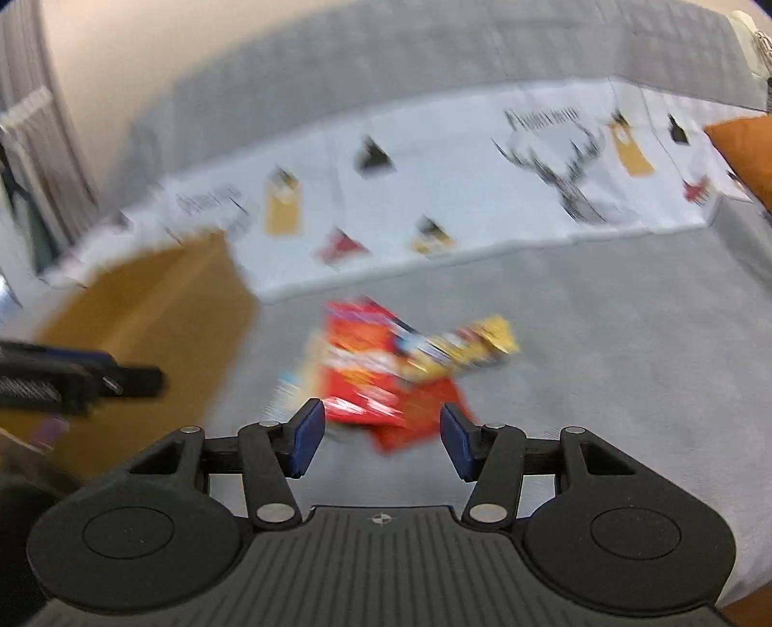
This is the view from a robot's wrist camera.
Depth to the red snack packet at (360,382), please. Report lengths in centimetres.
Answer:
28.4cm.
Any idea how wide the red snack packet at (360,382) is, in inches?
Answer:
2.5in.
